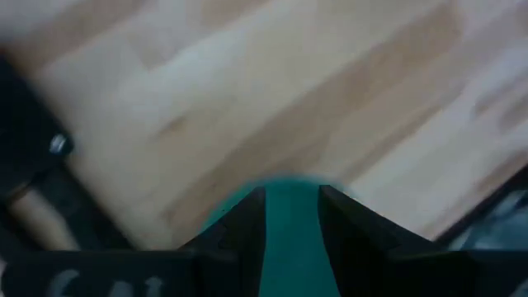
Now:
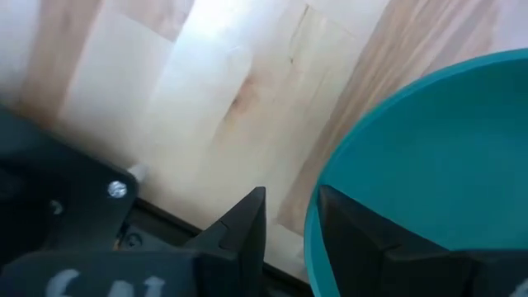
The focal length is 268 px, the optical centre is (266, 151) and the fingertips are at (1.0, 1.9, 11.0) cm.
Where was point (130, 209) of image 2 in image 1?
[55, 165]
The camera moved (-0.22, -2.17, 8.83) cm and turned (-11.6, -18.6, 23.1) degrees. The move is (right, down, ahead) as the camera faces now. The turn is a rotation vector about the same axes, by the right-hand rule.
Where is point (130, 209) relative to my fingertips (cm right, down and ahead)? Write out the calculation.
In image 1: (55, 165)
Lens distortion: small
With the camera's turn undone = (55, 165) rotated by (11.6, 18.6, -23.1) degrees = (179, 166)
Parallax in x = 179 - 130 = 49 px
Pixels from centre = 179 - 266 = -87 px
Depth = (focal length × move right - pixels from centre × move ahead) / parallax = (268 × (-0.22) - (-87) × 8.83) / 49 = (-58.96 - (-768.21)) / 49 = 709.25 / 49 = 14.5 cm
Right of the camera = (x - centre x) × depth / focal length = (130 - 266) × 14.5 / 268 = -7.4 cm
Down from the camera = (y - centre y) × depth / focal length = (209 - 151) × 14.5 / 268 = 3.1 cm
Offset = (right, down, depth) - fingertips = (-7.4, 3.1, 14.5) - (1.0, 1.9, 11.0) = (-8.4, 1.2, 3.5) cm
Between the fingers? no
